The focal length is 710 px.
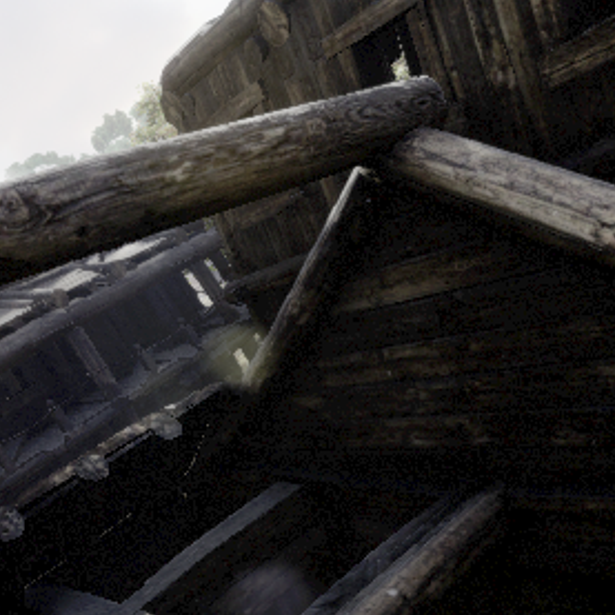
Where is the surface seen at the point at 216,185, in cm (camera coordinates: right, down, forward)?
(-52, -63, 414)

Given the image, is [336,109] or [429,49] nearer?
[336,109]

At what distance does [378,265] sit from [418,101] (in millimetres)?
1111

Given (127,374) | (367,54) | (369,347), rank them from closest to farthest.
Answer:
1. (369,347)
2. (367,54)
3. (127,374)

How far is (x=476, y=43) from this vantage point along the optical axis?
7.28m

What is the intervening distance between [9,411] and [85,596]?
36.8ft

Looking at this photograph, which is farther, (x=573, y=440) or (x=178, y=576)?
(x=178, y=576)

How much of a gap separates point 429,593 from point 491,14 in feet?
16.9

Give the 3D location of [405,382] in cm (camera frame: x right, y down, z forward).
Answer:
(76, 63, 567)

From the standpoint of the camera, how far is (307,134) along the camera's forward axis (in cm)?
453

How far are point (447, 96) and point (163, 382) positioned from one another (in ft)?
36.4

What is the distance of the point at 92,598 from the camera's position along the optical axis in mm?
5980

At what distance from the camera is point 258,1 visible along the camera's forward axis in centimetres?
862

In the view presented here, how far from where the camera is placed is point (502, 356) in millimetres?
4975

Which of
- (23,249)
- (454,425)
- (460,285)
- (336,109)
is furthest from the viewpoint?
(454,425)

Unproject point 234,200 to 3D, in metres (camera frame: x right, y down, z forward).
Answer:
(-0.43, -0.57, 4.28)

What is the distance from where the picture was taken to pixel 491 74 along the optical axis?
7.24 metres

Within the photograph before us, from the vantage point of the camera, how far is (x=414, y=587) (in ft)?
14.5

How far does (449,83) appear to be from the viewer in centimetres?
756

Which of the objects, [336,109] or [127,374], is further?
[127,374]

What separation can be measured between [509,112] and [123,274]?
38.4 ft

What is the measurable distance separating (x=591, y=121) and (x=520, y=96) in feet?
2.27

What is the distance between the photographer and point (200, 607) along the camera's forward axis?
570cm
